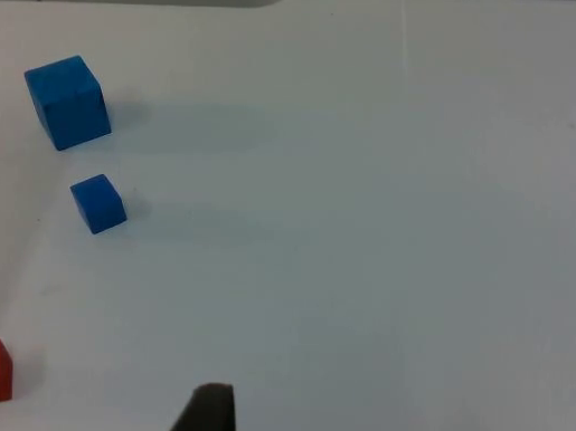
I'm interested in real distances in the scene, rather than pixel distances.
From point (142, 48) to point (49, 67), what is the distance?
0.137 metres

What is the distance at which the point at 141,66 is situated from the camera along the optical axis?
2.169 ft

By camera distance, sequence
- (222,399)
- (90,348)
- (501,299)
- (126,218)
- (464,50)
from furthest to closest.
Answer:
1. (464,50)
2. (126,218)
3. (501,299)
4. (90,348)
5. (222,399)

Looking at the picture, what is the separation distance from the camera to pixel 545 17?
724mm

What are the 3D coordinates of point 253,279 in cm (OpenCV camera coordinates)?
(-2.5, 4.6, 48.7)

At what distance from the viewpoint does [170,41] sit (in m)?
0.689

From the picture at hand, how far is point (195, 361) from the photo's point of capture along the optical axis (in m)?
0.440

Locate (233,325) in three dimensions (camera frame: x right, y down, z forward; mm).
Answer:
(-37, 75, 460)

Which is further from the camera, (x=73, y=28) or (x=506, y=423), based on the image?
(x=73, y=28)

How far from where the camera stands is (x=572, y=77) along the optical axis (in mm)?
653

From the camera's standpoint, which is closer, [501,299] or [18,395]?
[18,395]

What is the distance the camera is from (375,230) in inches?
20.53

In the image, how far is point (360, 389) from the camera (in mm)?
429

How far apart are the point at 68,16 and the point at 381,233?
16.68 inches

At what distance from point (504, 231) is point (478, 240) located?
0.077 feet

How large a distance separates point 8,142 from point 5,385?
25.0 centimetres

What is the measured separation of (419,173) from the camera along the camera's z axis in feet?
1.850

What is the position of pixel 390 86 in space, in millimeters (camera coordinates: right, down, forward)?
(95, -119, 643)

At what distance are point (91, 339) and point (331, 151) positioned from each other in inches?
10.01

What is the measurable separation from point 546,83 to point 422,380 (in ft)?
1.137

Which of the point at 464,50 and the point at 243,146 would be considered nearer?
the point at 243,146

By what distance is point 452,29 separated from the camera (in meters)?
0.707

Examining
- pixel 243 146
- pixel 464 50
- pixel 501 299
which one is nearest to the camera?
pixel 501 299
